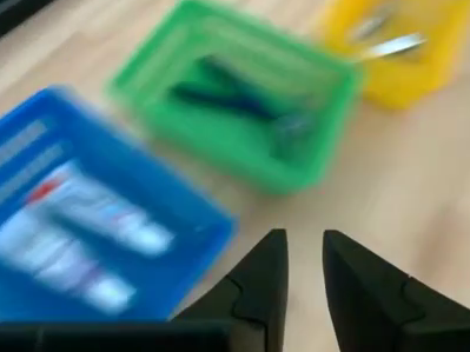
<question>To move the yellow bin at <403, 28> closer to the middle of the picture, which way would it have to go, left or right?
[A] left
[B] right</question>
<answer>A</answer>
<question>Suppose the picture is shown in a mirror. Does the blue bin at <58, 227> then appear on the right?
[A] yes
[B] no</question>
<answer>A</answer>
